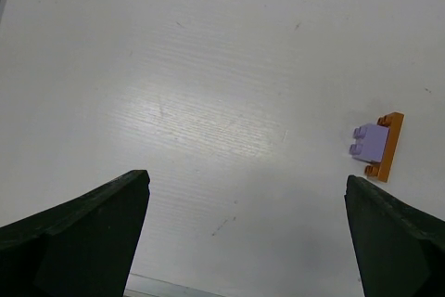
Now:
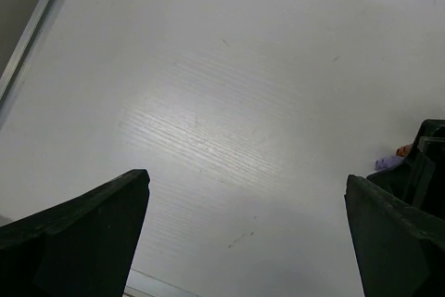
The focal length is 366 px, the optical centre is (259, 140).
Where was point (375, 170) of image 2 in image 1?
[353, 139]
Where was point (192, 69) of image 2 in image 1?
[149, 57]
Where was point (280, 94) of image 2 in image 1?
[245, 70]
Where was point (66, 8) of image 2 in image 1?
[8, 13]
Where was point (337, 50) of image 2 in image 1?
[299, 15]
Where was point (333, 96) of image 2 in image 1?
[300, 65]
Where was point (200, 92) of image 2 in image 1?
[161, 81]
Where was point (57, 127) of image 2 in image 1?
[20, 139]
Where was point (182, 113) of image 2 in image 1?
[146, 106]
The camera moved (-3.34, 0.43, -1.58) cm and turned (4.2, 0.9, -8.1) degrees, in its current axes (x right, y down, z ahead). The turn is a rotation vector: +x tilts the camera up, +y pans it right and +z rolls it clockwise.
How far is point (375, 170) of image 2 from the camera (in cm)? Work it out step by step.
Same point in image 1: (353, 139)
Lens distortion: small
Corrected for the turn = (353, 139) rotated by (-4.2, -0.9, 8.1) degrees = (345, 179)
Shift in x = 345 - 375 = -30 px
Pixels from centre = 345 - 259 = 86 px
Depth = (focal length * move right - pixels from centre * move ahead) / shift = (366 * (-3.34) - 86 * (-1.58)) / (-30) = (-1222.44 - (-135.88)) / (-30) = -1086.56 / (-30) = 36.2 cm
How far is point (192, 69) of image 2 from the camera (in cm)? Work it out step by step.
Same point in image 1: (149, 57)
Lens distortion: small
Corrected for the turn = (149, 57) rotated by (-4.2, -0.9, 8.1) degrees = (155, 70)
Shift in x = 155 - 192 = -37 px
Pixels from centre = 155 - 259 = -104 px
Depth = (focal length * move right - pixels from centre * move ahead) / shift = (366 * (-3.34) - (-104) * (-1.58)) / (-37) = (-1222.44 - 164.32) / (-37) = -1386.76 / (-37) = 37.5 cm
